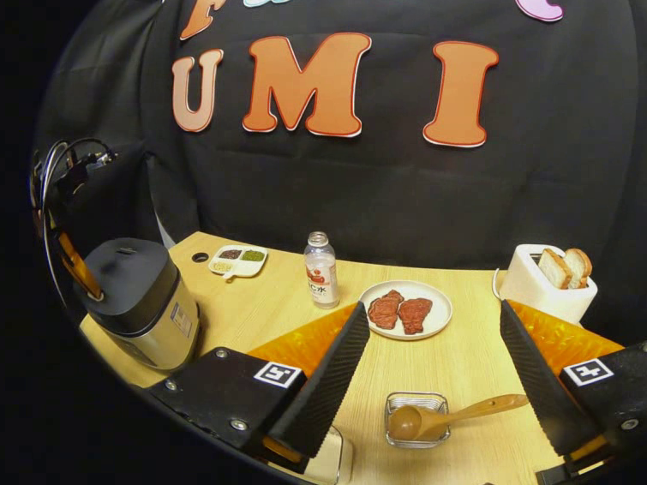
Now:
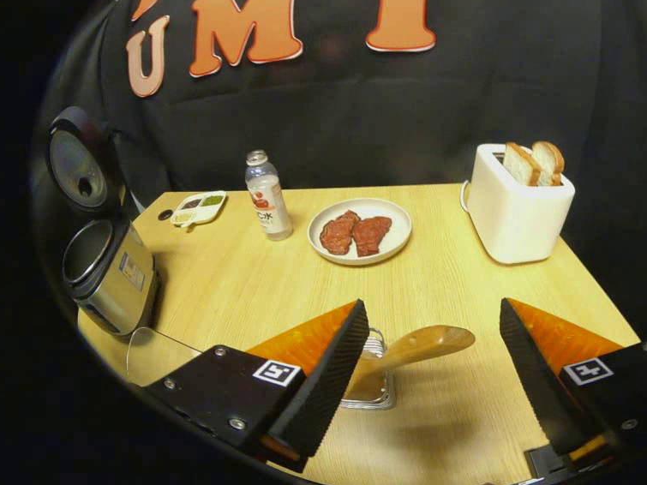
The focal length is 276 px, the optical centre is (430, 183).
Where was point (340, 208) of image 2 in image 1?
[385, 287]
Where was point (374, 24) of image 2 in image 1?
[432, 114]
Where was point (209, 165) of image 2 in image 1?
[250, 218]
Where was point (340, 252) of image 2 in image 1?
[387, 327]
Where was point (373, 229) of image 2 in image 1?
[417, 309]
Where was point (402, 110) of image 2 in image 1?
[449, 200]
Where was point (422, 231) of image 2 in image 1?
[461, 315]
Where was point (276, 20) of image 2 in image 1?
[337, 93]
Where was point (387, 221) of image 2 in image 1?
[429, 303]
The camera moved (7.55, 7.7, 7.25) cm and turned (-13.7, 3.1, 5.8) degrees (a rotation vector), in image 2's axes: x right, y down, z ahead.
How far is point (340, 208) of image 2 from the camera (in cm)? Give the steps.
Same point in image 1: (385, 287)
Lens distortion: too large to triangulate
Depth ≈ 57.8 cm
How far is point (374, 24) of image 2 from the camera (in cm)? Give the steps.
Same point in image 1: (432, 114)
Lens distortion: too large to triangulate
Depth ≈ 53.3 cm
